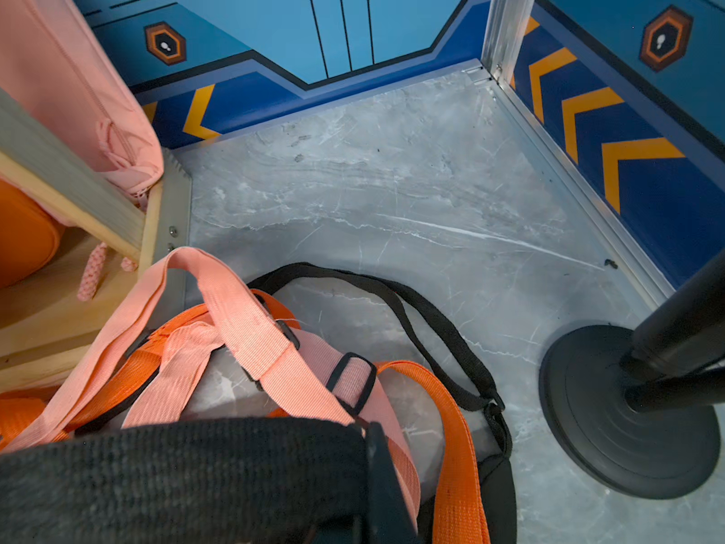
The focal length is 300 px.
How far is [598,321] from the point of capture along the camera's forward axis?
0.27m

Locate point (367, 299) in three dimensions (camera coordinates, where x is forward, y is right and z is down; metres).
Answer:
(0.310, 0.005, 0.025)

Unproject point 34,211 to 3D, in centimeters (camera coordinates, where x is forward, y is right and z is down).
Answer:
(28.4, -30.7, -5.3)

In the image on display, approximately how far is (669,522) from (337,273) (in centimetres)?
30.1

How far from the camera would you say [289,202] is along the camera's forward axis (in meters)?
0.38

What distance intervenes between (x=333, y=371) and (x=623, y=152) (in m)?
0.39

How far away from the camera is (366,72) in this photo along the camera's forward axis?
1.531 feet

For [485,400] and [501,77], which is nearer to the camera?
[485,400]

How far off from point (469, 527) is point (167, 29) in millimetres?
543

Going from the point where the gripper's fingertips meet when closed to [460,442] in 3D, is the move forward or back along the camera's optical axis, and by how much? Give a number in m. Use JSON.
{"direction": "forward", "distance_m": 0.124}

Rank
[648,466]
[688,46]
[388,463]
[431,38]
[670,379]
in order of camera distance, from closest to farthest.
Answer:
[388,463] < [670,379] < [648,466] < [688,46] < [431,38]

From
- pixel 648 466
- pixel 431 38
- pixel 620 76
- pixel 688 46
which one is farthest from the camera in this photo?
pixel 431 38

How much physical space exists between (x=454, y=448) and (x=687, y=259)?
0.30 metres

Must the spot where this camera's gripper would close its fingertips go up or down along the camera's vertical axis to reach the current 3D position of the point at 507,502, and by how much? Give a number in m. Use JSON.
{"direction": "down", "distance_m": 0.099}

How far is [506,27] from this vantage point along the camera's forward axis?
436 mm

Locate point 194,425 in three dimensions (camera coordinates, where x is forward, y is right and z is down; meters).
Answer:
(0.071, -0.038, 0.033)

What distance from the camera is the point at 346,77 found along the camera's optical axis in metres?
0.46

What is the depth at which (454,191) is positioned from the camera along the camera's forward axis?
1.166ft

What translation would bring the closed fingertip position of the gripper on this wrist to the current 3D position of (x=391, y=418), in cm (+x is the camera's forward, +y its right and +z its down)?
(13.3, 2.1, 5.3)

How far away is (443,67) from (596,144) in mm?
256

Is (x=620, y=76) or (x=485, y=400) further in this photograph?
(x=620, y=76)

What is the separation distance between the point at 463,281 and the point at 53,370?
0.38 metres

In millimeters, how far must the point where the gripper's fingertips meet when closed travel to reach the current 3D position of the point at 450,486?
159

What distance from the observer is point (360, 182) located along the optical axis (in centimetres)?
38.1

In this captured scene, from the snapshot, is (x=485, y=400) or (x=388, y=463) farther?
(x=485, y=400)

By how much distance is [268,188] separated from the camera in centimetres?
39.5

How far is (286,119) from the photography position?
1.486ft
